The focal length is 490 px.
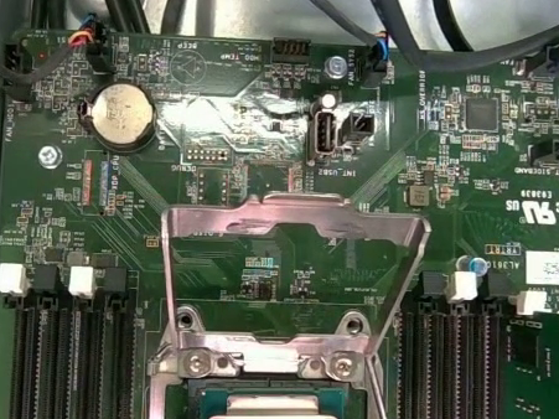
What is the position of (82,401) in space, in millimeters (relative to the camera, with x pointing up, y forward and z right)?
(-60, 147, -62)

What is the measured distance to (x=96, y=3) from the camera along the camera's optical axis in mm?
182

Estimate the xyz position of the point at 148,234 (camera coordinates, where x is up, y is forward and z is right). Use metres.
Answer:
(-0.008, 0.159, -0.043)

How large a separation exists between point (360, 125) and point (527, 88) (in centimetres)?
6.6

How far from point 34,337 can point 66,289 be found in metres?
0.02

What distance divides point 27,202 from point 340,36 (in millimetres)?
125

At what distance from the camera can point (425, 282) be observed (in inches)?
5.90

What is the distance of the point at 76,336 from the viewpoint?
0.15 metres

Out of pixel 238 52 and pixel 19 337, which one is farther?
pixel 238 52

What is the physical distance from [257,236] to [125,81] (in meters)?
0.07

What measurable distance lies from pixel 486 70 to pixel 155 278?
13.6 centimetres

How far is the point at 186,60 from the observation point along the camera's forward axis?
6.63 inches

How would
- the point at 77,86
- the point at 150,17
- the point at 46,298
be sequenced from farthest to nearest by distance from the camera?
the point at 150,17, the point at 77,86, the point at 46,298

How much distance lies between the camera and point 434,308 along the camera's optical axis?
15.5 centimetres

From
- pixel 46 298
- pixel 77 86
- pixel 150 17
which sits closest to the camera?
pixel 46 298

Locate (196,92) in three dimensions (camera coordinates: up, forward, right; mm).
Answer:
(39, 167, -28)

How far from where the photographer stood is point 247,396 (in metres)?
0.15

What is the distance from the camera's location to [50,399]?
0.14m

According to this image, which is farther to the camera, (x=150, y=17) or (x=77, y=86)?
(x=150, y=17)

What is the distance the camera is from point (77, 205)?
0.16 meters

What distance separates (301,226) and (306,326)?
3.3 cm

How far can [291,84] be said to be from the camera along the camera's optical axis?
0.564 feet

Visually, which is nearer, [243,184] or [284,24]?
[243,184]
